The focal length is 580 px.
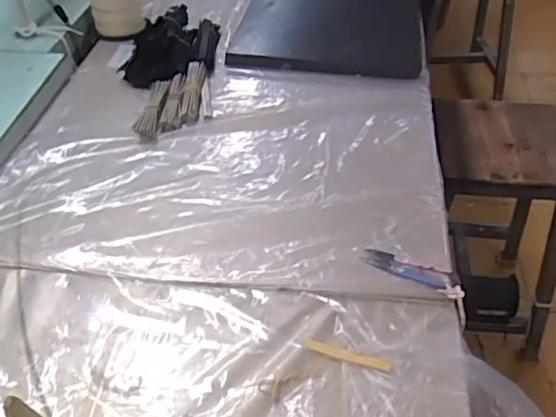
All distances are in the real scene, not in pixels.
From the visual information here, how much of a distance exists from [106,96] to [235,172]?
25.4 centimetres

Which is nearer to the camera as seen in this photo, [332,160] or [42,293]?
[42,293]

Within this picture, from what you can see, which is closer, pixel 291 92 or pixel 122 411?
pixel 122 411

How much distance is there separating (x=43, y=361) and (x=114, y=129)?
349mm

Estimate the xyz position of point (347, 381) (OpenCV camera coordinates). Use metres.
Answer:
(0.060, 0.150, 0.500)

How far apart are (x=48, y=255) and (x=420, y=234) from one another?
38.6cm

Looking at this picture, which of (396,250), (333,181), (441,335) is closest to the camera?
(441,335)

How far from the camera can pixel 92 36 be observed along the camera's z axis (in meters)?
0.963

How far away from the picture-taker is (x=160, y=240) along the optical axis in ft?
2.036

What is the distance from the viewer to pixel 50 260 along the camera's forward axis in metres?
0.598

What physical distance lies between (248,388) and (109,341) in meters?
0.135

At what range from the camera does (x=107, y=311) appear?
1.818ft

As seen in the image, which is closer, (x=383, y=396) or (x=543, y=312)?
(x=383, y=396)

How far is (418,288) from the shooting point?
56.8 cm

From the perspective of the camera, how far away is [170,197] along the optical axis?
676 millimetres

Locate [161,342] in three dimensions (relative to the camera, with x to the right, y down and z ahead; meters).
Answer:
(-0.104, 0.121, 0.533)

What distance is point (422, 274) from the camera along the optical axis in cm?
57.5

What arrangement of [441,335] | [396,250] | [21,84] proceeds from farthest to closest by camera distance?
[21,84], [396,250], [441,335]

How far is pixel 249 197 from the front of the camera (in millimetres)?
674

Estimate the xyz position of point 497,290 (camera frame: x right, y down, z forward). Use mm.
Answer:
(481, 179, 1242)

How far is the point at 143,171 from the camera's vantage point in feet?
2.306

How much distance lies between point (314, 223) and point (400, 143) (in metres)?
0.187

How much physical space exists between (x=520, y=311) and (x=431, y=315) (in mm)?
796
